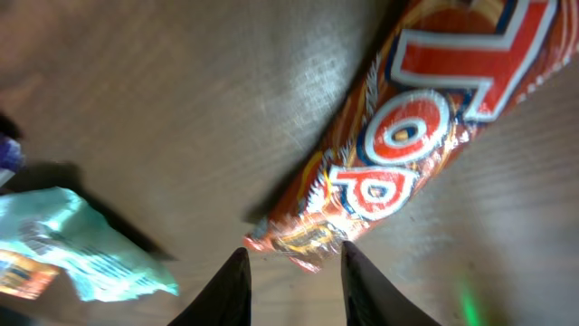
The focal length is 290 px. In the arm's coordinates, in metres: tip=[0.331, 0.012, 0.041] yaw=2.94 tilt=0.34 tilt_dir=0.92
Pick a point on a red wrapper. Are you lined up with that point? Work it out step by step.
Red wrapper: pixel (469, 54)
Where the gripper would land: (300, 189)
Error right in the picture: about 0.040 m
Error up in the picture: about 0.061 m
Picture right, in the arm's axes = (cos(yaw), sin(yaw)) = (cos(2.94), sin(2.94)) = (-0.980, 0.200)
Picture up, in the arm's axes = (-sin(yaw), cos(yaw)) = (-0.200, -0.980)
Move = error right * picture right + error up * picture up = 0.040 * (-0.980, 0.200) + 0.061 * (-0.200, -0.980) = (-0.051, -0.052) m
Goal = tip + move = (0.331, 0.012) + (-0.051, -0.052) = (0.280, -0.040) m
Length of the move = sqrt((-0.051)^2 + (-0.052)^2) = 0.073 m
Lined up (within 0.02 m)? 0.073 >= 0.02, so no
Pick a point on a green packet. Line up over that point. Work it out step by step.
Green packet: pixel (55, 230)
Where the gripper would land: (300, 189)
Error right in the picture: about -0.136 m
Error up in the picture: about -0.050 m
Picture right, in the arm's axes = (cos(yaw), sin(yaw)) = (cos(2.94), sin(2.94)) = (-0.980, 0.200)
Picture up, in the arm's axes = (-sin(yaw), cos(yaw)) = (-0.200, -0.980)
Move = error right * picture right + error up * picture up = -0.136 * (-0.980, 0.200) + (-0.050) * (-0.200, -0.980) = (0.143, 0.022) m
Goal = tip + move = (0.331, 0.012) + (0.143, 0.022) = (0.474, 0.034) m
Length of the move = sqrt(0.143^2 + 0.022^2) = 0.145 m
Lined up before the move (within 0.02 m)? 0.145 >= 0.02, so no
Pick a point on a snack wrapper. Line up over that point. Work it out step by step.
Snack wrapper: pixel (27, 275)
Where the gripper would land: (300, 189)
Error right in the picture: about -0.182 m
Error up in the picture: about -0.103 m
Picture right, in the arm's axes = (cos(yaw), sin(yaw)) = (cos(2.94), sin(2.94)) = (-0.980, 0.200)
Picture up, in the arm's axes = (-sin(yaw), cos(yaw)) = (-0.200, -0.980)
Move = error right * picture right + error up * picture up = -0.182 * (-0.980, 0.200) + (-0.103) * (-0.200, -0.980) = (0.199, 0.065) m
Goal = tip + move = (0.331, 0.012) + (0.199, 0.065) = (0.530, 0.077) m
Length of the move = sqrt(0.199^2 + 0.065^2) = 0.209 m
Lined up before the move (within 0.02 m)? 0.209 >= 0.02, so no
